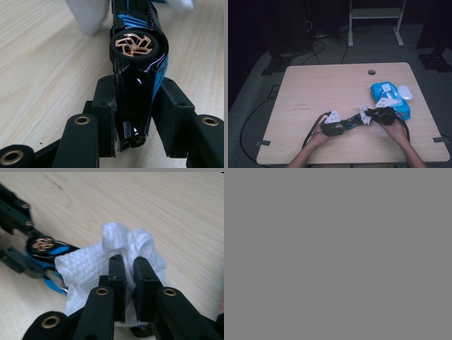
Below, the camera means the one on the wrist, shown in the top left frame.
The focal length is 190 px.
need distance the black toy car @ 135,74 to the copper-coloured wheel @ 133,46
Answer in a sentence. That's roughly 1.1 centimetres.
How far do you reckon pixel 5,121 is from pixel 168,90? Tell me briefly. Somewhere around 11.1 centimetres.
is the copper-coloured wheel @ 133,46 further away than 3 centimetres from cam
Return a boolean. true
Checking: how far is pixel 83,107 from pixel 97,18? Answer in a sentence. I'd say 7.9 centimetres.
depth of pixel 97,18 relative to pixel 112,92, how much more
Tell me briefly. Something like 8.1 centimetres.
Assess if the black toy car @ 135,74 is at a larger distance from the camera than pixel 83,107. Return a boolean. false
